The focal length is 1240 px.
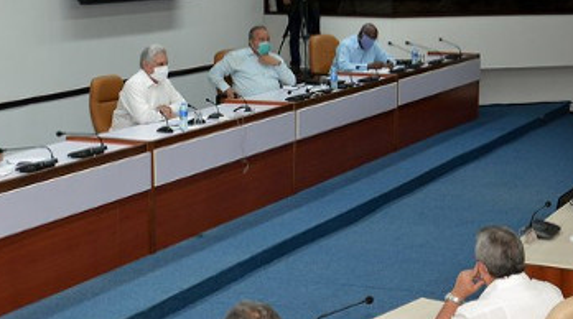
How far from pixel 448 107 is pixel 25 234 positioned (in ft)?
21.8

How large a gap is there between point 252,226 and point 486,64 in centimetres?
651

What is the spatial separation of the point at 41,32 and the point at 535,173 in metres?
4.25

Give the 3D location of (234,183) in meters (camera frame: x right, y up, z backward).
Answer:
(-0.34, -0.16, -8.17)

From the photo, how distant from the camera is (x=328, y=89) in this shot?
9.69 m

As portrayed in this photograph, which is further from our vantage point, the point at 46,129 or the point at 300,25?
the point at 300,25

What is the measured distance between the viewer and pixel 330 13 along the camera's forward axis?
13.5 m

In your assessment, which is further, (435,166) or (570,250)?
(435,166)

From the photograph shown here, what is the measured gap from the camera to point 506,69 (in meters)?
14.7

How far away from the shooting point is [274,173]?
8.67 m

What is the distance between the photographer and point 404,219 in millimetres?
8738

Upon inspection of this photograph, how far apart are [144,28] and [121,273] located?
4912 millimetres

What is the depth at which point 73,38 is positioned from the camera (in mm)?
10498

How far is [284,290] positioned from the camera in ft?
22.9

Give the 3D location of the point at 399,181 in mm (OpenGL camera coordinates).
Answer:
(870, -171, -9557)

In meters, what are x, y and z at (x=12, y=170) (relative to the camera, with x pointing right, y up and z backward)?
(-1.40, -0.06, -6.45)

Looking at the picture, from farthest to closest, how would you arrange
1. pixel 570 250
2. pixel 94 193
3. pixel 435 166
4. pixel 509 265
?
pixel 435 166
pixel 94 193
pixel 570 250
pixel 509 265

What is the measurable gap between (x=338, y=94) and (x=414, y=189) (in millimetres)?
965

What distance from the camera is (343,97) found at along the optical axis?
9.65m

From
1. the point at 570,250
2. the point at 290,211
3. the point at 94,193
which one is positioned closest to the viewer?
the point at 570,250

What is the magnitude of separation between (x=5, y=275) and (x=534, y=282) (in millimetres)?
2968

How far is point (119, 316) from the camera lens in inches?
244

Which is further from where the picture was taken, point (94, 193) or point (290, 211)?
point (290, 211)
